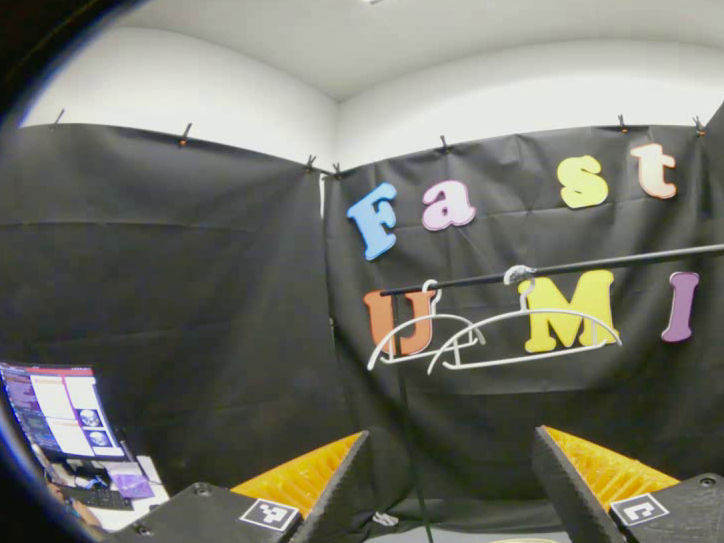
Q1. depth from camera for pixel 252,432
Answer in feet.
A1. Maybe 3.1 feet.

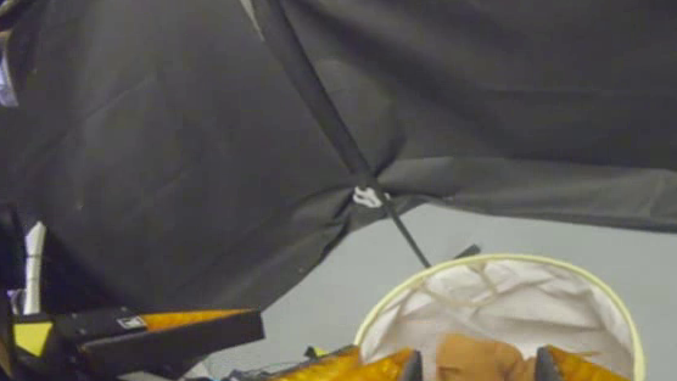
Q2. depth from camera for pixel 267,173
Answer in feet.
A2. Maybe 3.9 feet.

